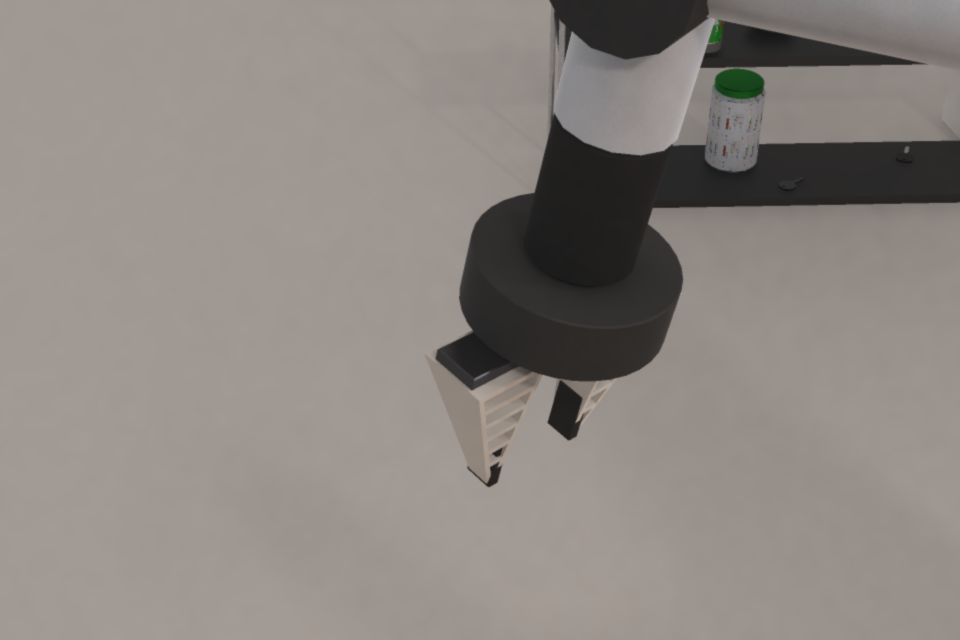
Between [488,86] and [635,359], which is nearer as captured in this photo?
[635,359]

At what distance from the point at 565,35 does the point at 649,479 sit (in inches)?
27.71

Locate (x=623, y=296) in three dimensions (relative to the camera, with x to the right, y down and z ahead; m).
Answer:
(0.053, -0.009, 0.540)

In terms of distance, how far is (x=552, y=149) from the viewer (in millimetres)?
516

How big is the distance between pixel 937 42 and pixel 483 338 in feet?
0.685

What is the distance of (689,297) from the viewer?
2.168 m

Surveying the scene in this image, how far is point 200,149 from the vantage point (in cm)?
251.3

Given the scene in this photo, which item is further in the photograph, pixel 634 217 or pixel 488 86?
pixel 488 86

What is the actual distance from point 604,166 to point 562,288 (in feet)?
0.182

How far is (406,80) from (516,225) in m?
2.189

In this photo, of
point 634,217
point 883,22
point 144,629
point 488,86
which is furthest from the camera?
point 488,86

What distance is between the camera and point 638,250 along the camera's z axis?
54.1cm

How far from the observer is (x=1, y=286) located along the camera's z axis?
2196 millimetres

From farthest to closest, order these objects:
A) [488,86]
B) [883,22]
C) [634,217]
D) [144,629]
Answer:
[488,86], [144,629], [634,217], [883,22]

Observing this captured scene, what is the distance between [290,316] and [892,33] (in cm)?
177.0

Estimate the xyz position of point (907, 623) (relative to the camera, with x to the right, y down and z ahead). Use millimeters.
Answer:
(490, 348, 1670)

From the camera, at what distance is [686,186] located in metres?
2.382

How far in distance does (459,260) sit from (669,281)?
1.699 metres

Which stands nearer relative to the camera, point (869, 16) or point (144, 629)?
point (869, 16)

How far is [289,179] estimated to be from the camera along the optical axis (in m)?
2.434

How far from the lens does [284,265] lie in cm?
223.7

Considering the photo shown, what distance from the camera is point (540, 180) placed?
529 mm

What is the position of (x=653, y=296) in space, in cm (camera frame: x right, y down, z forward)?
(6.5, -0.9, 54.4)
